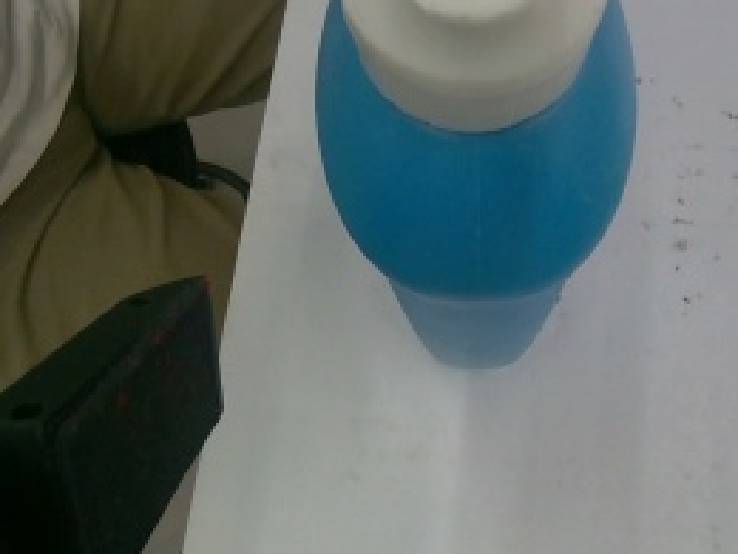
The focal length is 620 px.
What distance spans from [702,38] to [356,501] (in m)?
0.25

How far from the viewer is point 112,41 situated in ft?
1.37

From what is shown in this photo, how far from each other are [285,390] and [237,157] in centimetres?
70.3

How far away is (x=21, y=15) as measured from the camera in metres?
0.38

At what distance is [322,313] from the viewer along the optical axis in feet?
0.85

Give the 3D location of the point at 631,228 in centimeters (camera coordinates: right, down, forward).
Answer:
(10.9, -2.0, 24.6)

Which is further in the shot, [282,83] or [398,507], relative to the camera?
[282,83]

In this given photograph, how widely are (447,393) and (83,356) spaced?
18.6 cm

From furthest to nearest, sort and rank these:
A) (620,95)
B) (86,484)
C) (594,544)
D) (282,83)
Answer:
(282,83) → (594,544) → (620,95) → (86,484)

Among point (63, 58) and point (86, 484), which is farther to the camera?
point (63, 58)

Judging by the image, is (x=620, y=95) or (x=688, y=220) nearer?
(x=620, y=95)

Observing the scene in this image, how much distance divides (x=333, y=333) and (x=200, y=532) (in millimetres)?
92

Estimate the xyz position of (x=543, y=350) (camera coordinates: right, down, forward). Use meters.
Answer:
(0.070, 0.030, 0.242)

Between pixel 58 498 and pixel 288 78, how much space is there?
0.817 feet

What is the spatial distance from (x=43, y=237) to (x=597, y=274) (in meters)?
0.33

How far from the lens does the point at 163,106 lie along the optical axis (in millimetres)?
449

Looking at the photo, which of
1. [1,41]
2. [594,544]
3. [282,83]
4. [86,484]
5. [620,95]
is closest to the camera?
[86,484]

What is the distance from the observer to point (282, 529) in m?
0.24

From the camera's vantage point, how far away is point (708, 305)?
0.770ft

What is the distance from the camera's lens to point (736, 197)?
0.24 m

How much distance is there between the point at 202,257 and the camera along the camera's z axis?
41.4 centimetres

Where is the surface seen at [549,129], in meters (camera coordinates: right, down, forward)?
(0.024, -0.020, 0.081)

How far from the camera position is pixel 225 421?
0.26 meters
